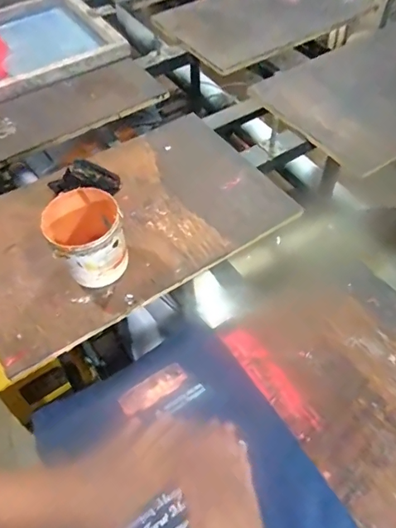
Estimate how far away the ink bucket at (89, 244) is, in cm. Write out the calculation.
Endpoints: (86, 187), (87, 288)
True size ≈ 17.0 cm
Apparent size = √((87 - 86)² + (288 - 187)²) = 101 px
Focal length ≈ 410 px
Depth = focal length · true size / apparent size = 410 · 17.0 / 101 = 69.0 cm
